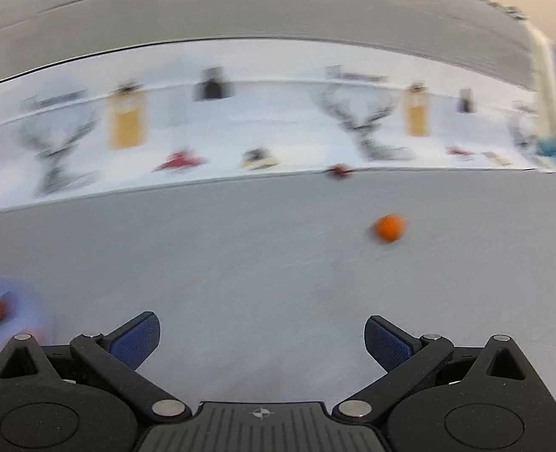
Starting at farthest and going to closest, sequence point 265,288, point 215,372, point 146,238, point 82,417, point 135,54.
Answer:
point 135,54 > point 146,238 > point 265,288 > point 215,372 > point 82,417

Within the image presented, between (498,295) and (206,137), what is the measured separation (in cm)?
53.8

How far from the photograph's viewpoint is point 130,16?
448mm

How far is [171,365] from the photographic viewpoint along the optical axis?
0.811 feet

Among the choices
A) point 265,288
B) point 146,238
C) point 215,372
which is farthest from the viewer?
point 146,238

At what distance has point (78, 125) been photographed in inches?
19.61

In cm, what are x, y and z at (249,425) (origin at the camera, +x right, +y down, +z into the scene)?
(-0.5, 3.8, 5.1)

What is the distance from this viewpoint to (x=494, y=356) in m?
0.070

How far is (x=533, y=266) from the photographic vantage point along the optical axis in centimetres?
37.2

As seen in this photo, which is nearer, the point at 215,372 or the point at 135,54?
the point at 215,372

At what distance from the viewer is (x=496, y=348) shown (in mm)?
74

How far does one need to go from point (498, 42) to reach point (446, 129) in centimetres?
35.9

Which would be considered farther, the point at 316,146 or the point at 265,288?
the point at 316,146

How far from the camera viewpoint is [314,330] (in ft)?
0.948

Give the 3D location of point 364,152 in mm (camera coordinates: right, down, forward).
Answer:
(171, -145, 595)

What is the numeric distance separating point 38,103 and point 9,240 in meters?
0.289

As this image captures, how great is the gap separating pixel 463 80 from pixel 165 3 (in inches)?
27.39

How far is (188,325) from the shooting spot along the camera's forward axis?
0.931 feet

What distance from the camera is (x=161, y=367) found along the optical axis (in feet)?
0.801

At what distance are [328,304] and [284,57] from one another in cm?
46.9

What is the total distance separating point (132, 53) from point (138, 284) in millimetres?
435

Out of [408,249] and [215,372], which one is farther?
[408,249]

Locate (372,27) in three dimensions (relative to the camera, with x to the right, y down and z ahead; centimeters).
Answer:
(20.5, -42.1, 55.6)
